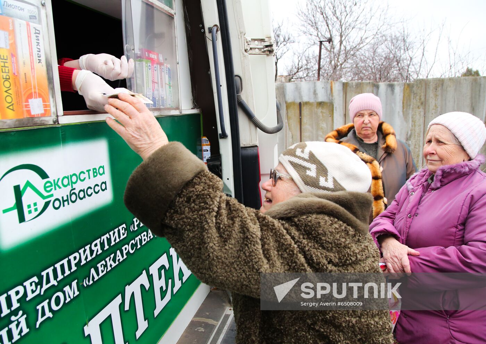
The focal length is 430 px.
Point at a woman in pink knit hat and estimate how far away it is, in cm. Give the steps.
Pixel: (376, 149)
Opposite edges: (354, 96), (394, 197)
Apparent span = sqrt((394 - 354)^2 + (197 - 96)^2) = 109 px
Physical span ≈ 57.7 cm
Distance from the camera = focal length * physical span / apparent span = 430 * 57.7 / 109 = 227.6 cm
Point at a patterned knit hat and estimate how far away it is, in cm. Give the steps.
Pixel: (325, 168)
Opposite edges: (279, 157), (370, 178)
Apparent span = sqrt((370 - 279)^2 + (178 - 157)^2) = 93 px
Physical span ≈ 23.7 cm
Distance from the camera = focal length * physical span / apparent span = 430 * 23.7 / 93 = 109.6 cm
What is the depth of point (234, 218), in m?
0.99
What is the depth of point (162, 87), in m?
1.62
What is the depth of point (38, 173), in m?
1.03
